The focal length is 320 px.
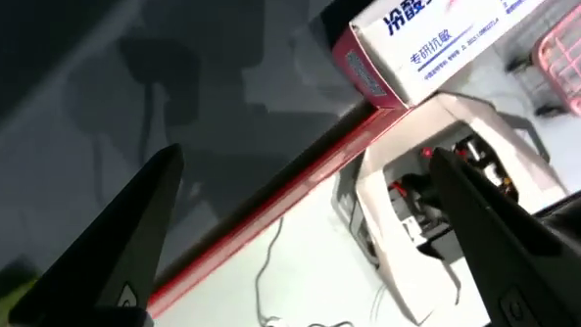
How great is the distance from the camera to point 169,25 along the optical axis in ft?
0.590

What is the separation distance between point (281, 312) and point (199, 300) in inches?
12.11

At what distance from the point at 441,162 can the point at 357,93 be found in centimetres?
7.6

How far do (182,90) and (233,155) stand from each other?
0.047 meters

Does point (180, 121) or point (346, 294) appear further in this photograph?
point (346, 294)

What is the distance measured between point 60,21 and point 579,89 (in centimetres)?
122.3

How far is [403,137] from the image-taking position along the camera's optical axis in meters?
0.930

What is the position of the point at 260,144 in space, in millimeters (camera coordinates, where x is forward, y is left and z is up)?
(190, 18, 11)

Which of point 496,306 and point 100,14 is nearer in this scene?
point 496,306

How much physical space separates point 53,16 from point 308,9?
142mm

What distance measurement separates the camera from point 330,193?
1.100 meters

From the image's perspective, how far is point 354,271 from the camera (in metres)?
1.172

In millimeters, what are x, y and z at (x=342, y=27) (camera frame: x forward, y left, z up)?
(181, -29, 75)

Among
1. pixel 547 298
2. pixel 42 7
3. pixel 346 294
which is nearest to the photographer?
pixel 547 298

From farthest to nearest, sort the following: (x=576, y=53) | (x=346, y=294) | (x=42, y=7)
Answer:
(x=346, y=294) > (x=576, y=53) > (x=42, y=7)

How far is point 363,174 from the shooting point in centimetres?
93.0

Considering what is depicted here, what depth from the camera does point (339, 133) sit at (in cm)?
19.2

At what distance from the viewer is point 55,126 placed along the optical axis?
0.188 metres

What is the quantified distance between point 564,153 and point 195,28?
1.307 metres

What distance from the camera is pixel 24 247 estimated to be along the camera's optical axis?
19.8 cm

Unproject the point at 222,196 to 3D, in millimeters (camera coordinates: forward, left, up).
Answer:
(195, 41, -20)

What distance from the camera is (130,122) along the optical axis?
0.187 meters

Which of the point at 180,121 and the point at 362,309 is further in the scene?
the point at 362,309
